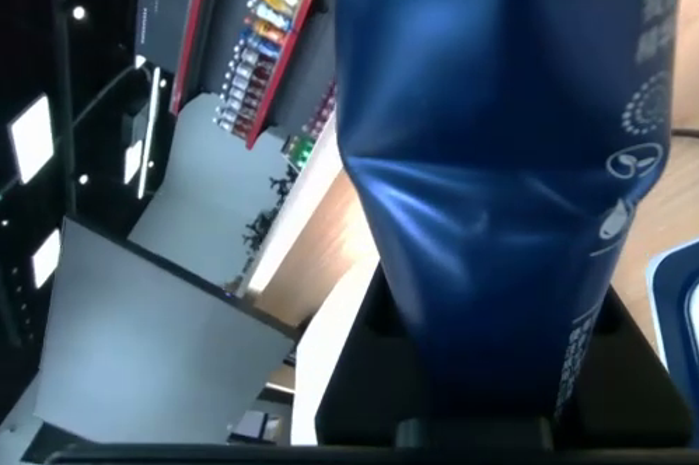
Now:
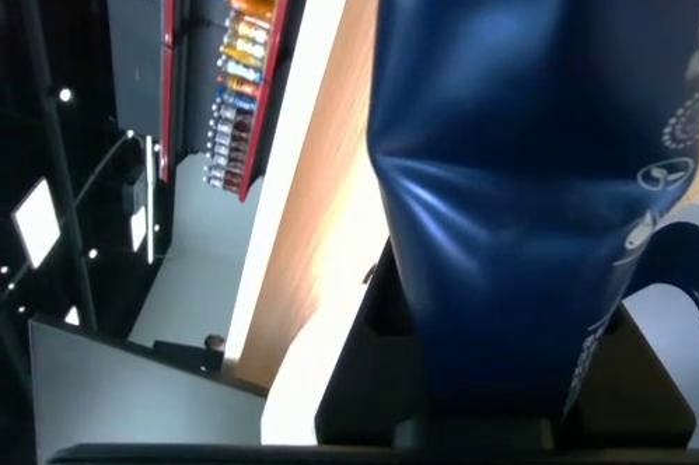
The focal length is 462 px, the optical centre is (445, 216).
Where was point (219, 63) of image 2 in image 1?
[249, 4]
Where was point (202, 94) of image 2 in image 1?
[226, 34]
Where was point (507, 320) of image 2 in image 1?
on the gripper
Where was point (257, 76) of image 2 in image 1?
[285, 24]
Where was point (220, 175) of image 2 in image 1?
[231, 119]
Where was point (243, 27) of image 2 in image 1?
out of view
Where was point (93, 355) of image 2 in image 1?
[123, 265]
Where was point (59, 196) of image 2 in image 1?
[58, 116]
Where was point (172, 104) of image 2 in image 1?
[195, 39]
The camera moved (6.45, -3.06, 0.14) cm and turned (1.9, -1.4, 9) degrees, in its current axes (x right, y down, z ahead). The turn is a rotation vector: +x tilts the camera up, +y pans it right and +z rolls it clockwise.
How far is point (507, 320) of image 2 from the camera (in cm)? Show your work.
Match in image 1: it moves with the camera, so can't triangulate
Depth ≈ 5.8 cm
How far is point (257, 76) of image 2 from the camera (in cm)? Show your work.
Match in image 1: (285, 24)
Lens distortion: small
With the camera's turn undone = (285, 24) rotated by (-1.9, 1.4, -9) degrees = (273, 69)
Shift in x = 273 - 257 = 16 px
Pixels from centre = 273 - 445 = -172 px
Depth = (focal length * move right - pixels from centre * move ahead) / shift = (462 * 6.45 - (-172) * 0.14) / 16 = (2979.9 - (-24.08)) / 16 = 3003.98 / 16 = 187.7 cm
